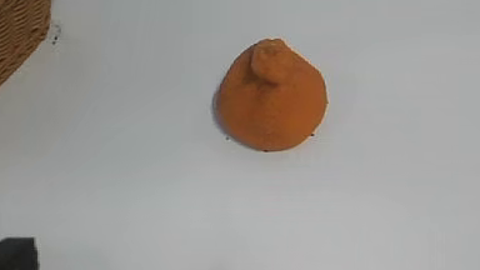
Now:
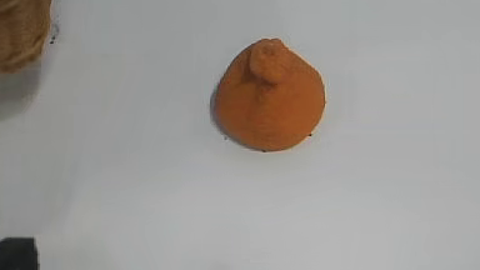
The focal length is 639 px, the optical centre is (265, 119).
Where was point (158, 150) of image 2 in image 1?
[159, 150]
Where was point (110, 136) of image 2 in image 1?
[111, 136]
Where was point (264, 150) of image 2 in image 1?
[266, 150]
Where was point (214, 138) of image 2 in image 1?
[215, 138]
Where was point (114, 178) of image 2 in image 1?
[115, 178]
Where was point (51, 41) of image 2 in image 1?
[53, 41]
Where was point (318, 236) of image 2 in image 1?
[319, 236]
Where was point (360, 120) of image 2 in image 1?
[362, 120]
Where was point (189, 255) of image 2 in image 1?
[190, 255]
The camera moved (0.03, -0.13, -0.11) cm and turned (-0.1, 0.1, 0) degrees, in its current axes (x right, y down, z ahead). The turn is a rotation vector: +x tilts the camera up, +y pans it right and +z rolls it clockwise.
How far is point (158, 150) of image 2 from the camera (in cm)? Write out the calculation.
Same point in image 1: (159, 150)
Lens distortion: small
Corrected for the turn = (159, 150) rotated by (0.1, -0.1, 0) degrees = (158, 149)
Disparity in y = 149 - 150 = -1 px, too small to triangulate
Depth ~ 47.2 cm
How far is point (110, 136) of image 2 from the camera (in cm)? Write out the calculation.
Same point in image 1: (111, 136)
Lens distortion: small
Corrected for the turn = (111, 136) rotated by (0.1, -0.1, 0) degrees = (110, 135)
Disparity in y = 135 - 136 = -1 px, too small to triangulate
Depth ~ 48.4 cm
